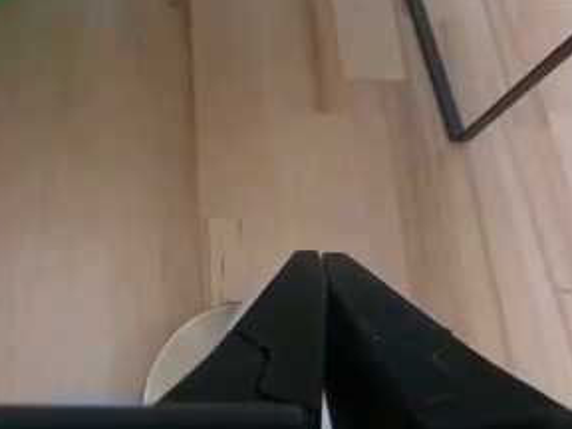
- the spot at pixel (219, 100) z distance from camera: 365 mm
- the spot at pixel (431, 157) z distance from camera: 386 mm
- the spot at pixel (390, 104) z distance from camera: 394 mm
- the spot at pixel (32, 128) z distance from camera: 331 mm
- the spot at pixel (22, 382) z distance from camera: 288 mm
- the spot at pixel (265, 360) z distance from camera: 69 mm
